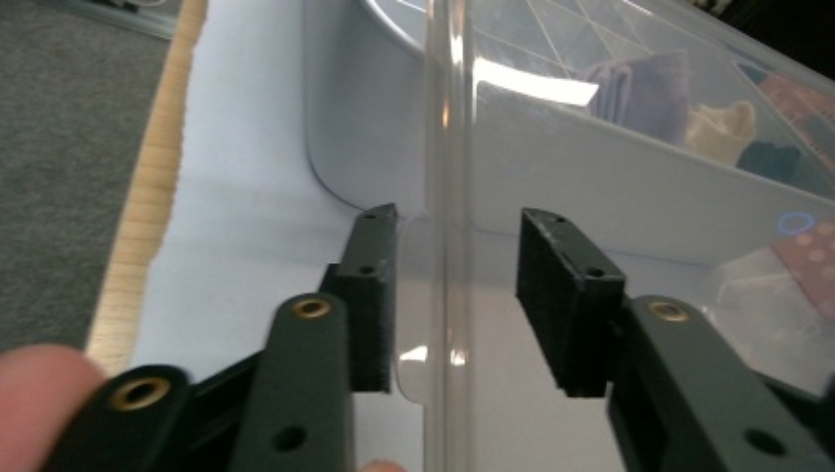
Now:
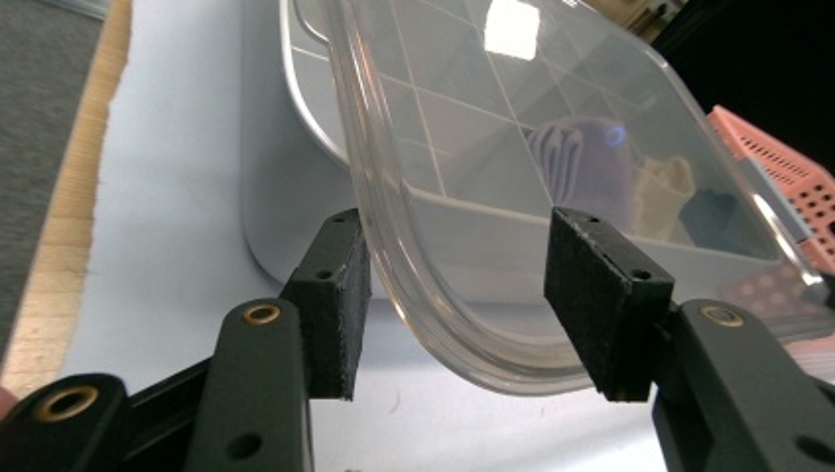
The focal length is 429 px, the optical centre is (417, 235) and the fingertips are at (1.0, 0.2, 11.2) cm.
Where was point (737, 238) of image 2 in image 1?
[805, 183]
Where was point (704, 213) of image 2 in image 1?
[764, 162]
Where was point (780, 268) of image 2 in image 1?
out of view
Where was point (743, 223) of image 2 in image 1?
[809, 174]
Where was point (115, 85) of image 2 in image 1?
[196, 39]
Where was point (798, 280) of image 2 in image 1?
out of view
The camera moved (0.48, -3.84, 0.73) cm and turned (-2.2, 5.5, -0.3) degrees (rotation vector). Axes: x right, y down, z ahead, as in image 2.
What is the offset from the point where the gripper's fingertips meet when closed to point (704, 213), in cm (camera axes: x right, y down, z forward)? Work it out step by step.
Match in image 1: (764, 162)
Lens distortion: small
Without the rotation = (764, 162) rotated by (2.2, -5.5, 0.3) degrees = (703, 152)
Parallax in y = 152 - 213 = -61 px
Pixels from centre = 152 - 235 = -83 px
Depth = (focal length × move down - pixels from centre × move ahead) / parallax = (429 × (-3.84) - (-83) × 0.73) / (-61) = (-1647.36 - (-60.59)) / (-61) = -1586.77 / (-61) = 26.0 cm
Right of the camera ≈ 17.5 cm
Down from the camera ≈ -1.4 cm
From the fingertips = (right, down, depth) - fingertips = (17.5, -1.4, 26.0) - (1.0, 0.2, 11.2) = (16.5, -1.6, 14.8) cm
Between the fingers? no
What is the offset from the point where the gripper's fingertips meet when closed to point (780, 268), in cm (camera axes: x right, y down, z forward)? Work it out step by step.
Match in image 1: out of view, so can't triangulate
Depth by eye ≈ 24.4 cm
Right of the camera ≈ 20.9 cm
Down from the camera ≈ 1.9 cm
From the fingertips = (right, down, depth) - fingertips = (20.9, 1.9, 24.4) - (1.0, 0.2, 11.2) = (19.9, 1.7, 13.2) cm
Between the fingers? no
